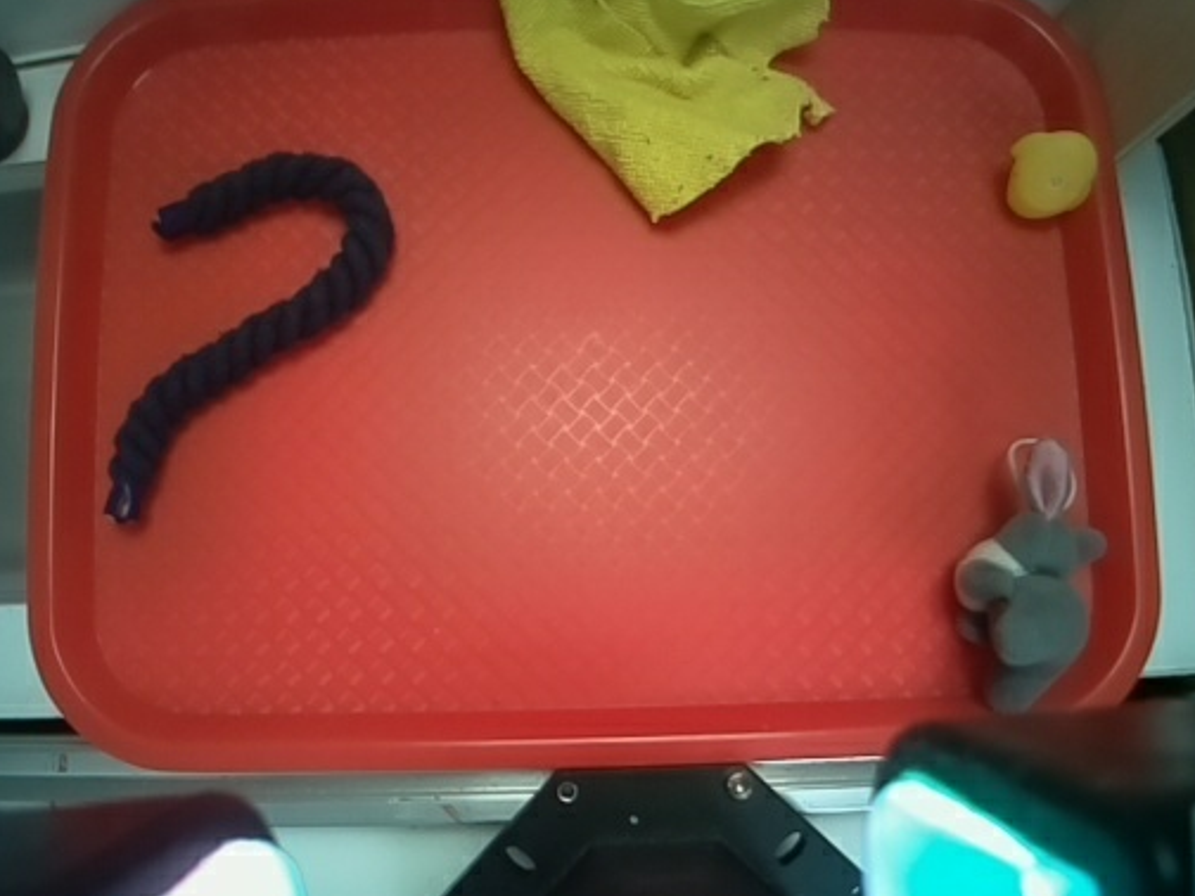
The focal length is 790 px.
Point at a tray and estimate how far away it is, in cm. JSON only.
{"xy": [586, 693], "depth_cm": 28.9}
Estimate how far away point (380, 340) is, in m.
0.295
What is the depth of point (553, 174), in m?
0.301
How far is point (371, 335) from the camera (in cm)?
29.5
